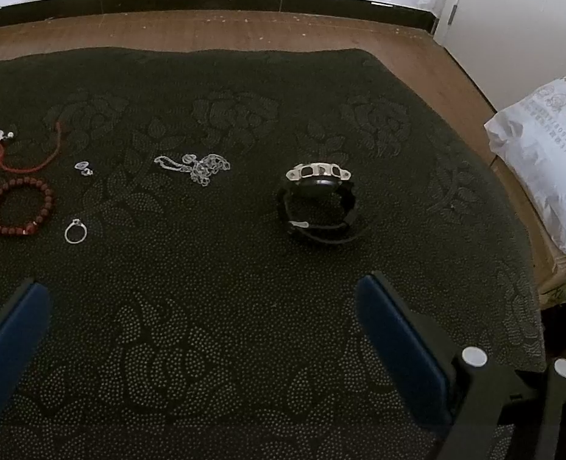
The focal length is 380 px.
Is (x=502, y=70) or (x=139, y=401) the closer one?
(x=139, y=401)

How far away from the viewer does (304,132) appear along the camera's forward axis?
377mm

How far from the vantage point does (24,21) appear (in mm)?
1176

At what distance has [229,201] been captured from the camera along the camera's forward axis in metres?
0.312

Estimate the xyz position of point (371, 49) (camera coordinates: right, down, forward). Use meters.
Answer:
(0.402, -0.729, 1.402)

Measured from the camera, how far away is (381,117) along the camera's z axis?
41.5 centimetres

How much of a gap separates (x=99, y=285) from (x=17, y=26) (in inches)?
65.82

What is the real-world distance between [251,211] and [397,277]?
13.4 centimetres

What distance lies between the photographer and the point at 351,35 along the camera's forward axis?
1437mm

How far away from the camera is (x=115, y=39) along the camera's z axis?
117.6cm

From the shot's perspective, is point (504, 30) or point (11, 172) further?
point (504, 30)

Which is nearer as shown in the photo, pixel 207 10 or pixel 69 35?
pixel 69 35

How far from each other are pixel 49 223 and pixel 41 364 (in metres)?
0.122

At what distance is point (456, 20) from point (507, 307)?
163.2 cm

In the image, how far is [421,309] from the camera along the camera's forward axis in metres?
0.286

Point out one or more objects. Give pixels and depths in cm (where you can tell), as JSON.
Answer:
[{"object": "silver ring", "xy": [77, 231]}, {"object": "black watch", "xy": [319, 203], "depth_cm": 31.7}, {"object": "dark red bead bracelet", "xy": [21, 206]}, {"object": "silver chain", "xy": [197, 167]}]

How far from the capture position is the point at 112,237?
0.272 meters

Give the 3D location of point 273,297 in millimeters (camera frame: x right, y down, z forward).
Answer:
(-6, 50, 273)
